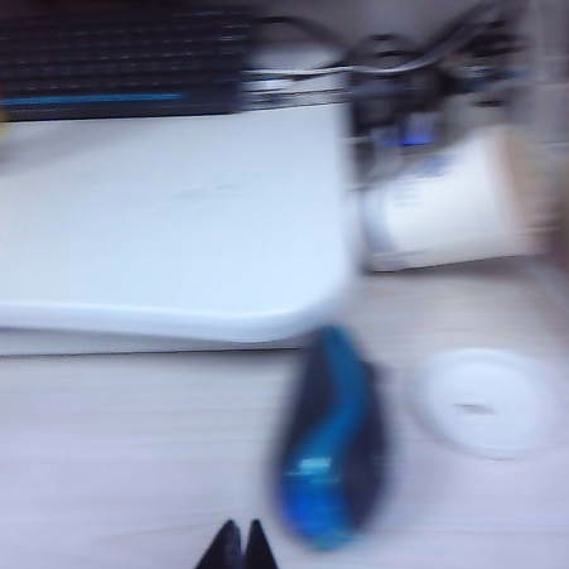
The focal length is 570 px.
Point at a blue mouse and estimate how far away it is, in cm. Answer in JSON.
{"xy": [331, 435], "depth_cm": 21.0}
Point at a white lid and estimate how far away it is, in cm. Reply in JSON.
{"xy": [485, 401], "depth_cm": 28.3}
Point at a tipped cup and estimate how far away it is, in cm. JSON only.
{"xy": [444, 203], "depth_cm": 31.3}
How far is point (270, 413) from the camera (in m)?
0.290
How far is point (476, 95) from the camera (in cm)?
49.4
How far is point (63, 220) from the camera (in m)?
0.348
